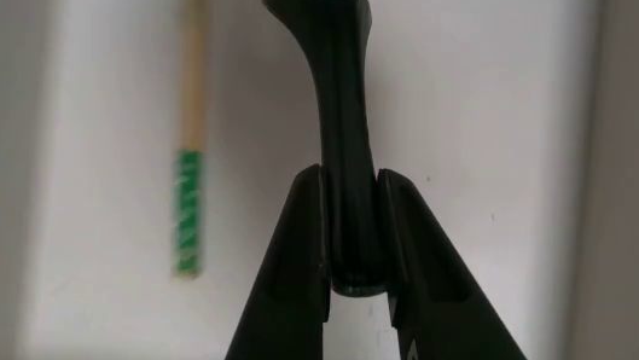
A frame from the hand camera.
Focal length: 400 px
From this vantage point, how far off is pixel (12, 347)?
approx. 0.229 metres
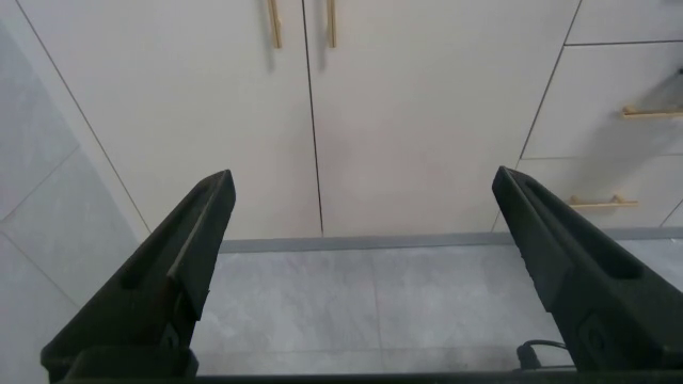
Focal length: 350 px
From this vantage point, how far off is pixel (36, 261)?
approx. 0.532 metres
